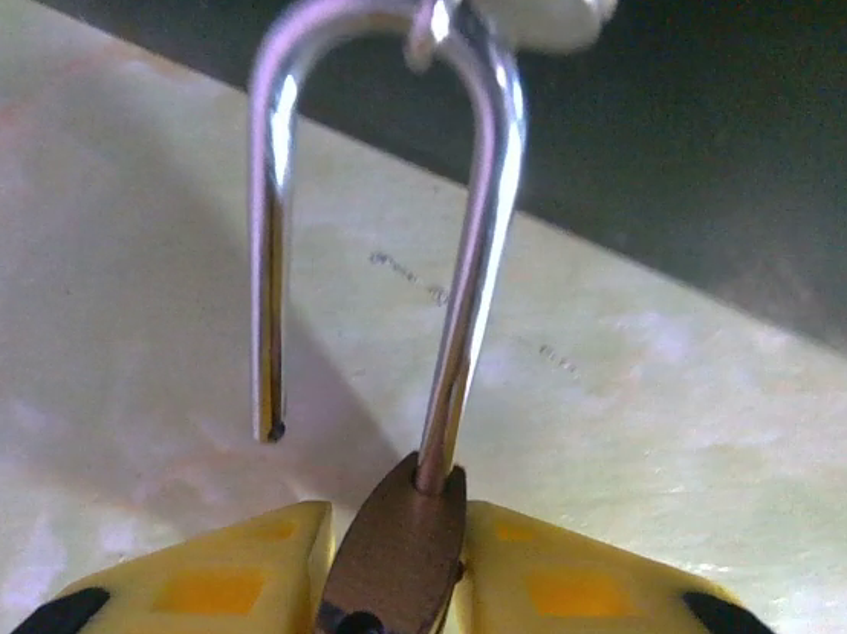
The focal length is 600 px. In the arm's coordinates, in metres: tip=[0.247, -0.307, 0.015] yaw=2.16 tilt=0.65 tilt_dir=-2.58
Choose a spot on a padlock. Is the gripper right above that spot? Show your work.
Padlock: pixel (389, 588)
Spot straight below the gripper: (392, 494)
Offset right in the image ≈ -0.001 m
Offset up in the image ≈ -0.008 m
Image right, in the arm's axes = (cos(yaw), sin(yaw)) = (cos(2.16), sin(2.16)) = (-0.556, 0.831)
Image up, in the arm's axes = (-sin(yaw), cos(yaw)) = (-0.831, -0.556)
Move = offset right × image right + offset up × image up = -0.001 × (-0.556, 0.831) + (-0.008) × (-0.831, -0.556) = (0.007, 0.004) m
Target = tip + move = (0.247, -0.307) + (0.007, 0.004) = (0.254, -0.303) m
Distance to move = √(0.007² + 0.004²) = 0.008 m
Lined up (within 0.02 m)? 0.008 < 0.02, so yes
